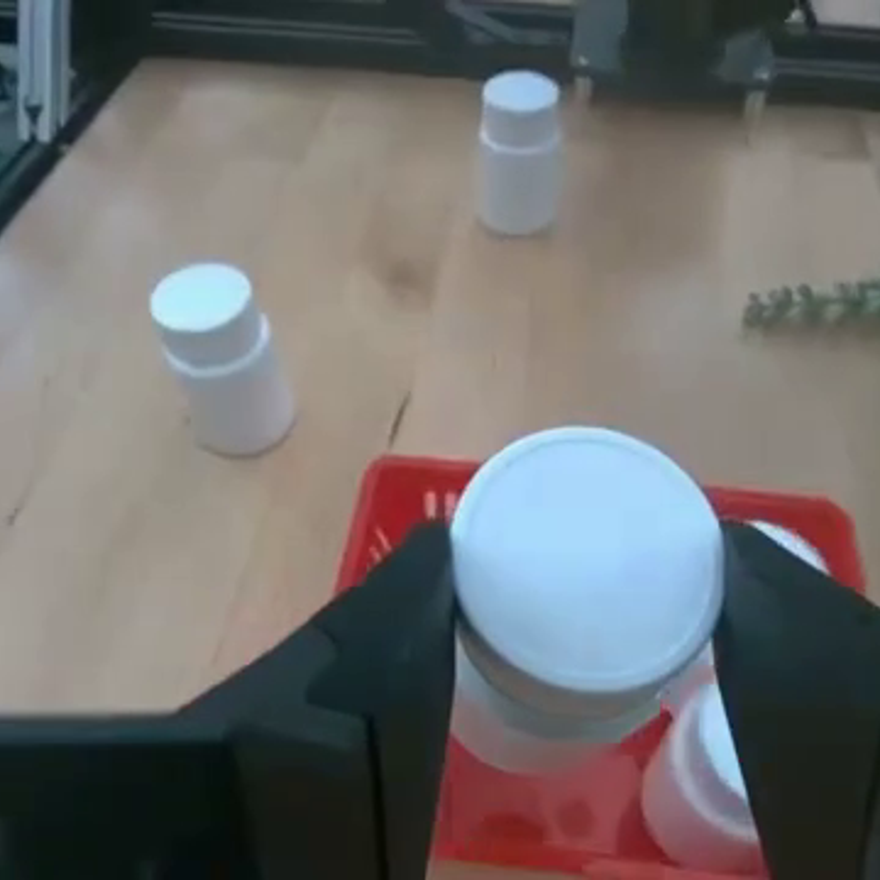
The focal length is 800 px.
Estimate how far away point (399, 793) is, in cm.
6.8
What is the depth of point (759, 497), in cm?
25.6
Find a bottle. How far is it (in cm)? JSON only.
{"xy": [218, 343], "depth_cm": 28.0}
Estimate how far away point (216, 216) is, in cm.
42.6
